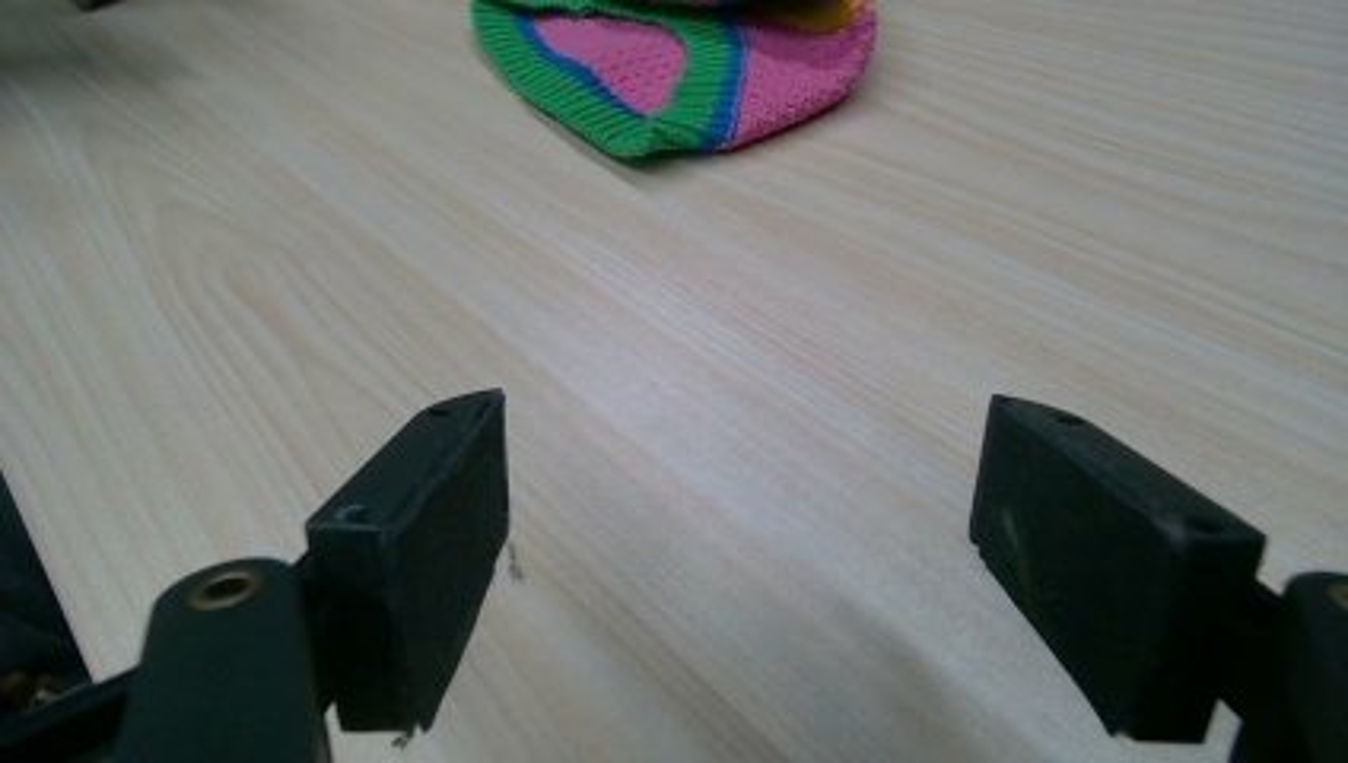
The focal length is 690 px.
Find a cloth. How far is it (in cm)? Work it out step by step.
Location: (685, 55)
Edge pixels: (507, 81), (856, 81)
Size in the image = 856 - 507 = 349 px
Real size ≈ 12.6 cm
Distance from the camera = focal length * real size / size in the image = 690 * 12.6 / 349 = 24.9 cm
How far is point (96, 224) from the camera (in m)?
0.230
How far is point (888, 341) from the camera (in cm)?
16.2
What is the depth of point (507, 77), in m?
0.257
